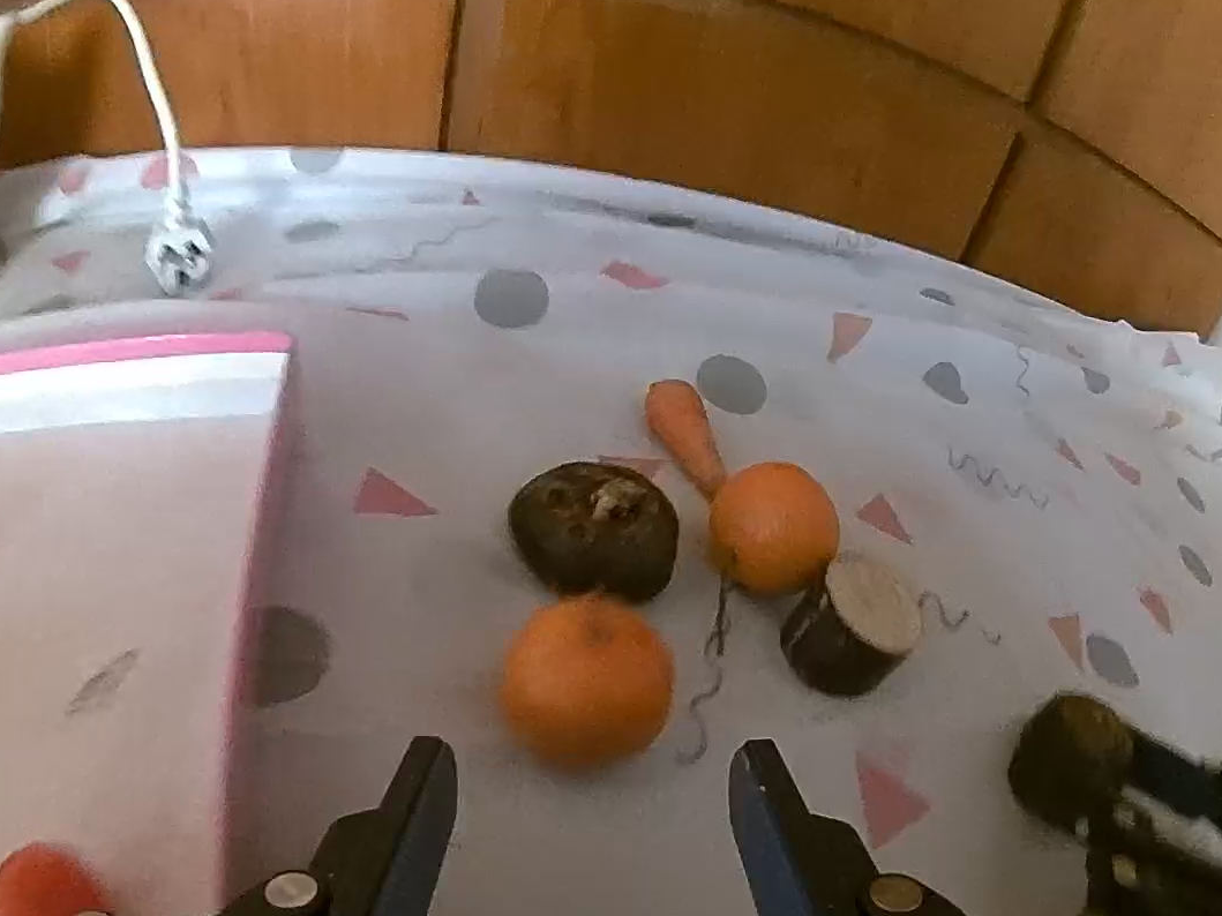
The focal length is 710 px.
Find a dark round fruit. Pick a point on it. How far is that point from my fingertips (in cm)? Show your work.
Where the fingertips would meet: pixel (587, 751), depth ≈ 13.1 cm
Dark round fruit: pixel (592, 525), depth ≈ 19.0 cm
Forward = object depth - fingertip depth = 19.0 - 13.1 = 5.9 cm
Right of the fingertips ≈ 0.1 cm
Down from the fingertips ≈ -4.6 cm
Straight-line distance = sqrt(forward^2 + right^2 + down^2) = sqrt(5.9^2 + 0.1^2 + (-4.6)^2) = 7.5 cm
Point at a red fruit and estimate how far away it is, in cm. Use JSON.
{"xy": [40, 884], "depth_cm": 8.9}
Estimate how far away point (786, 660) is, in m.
0.201
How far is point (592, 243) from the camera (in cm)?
35.0
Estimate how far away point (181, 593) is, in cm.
16.5
